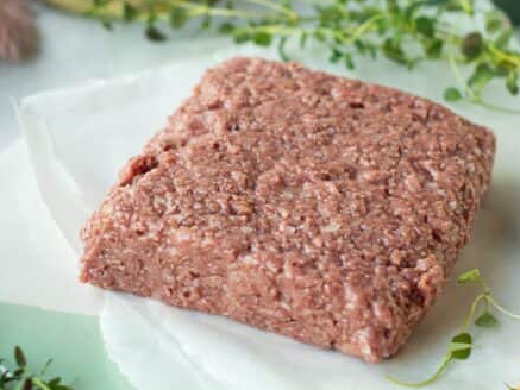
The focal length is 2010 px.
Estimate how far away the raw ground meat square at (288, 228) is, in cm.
68.9
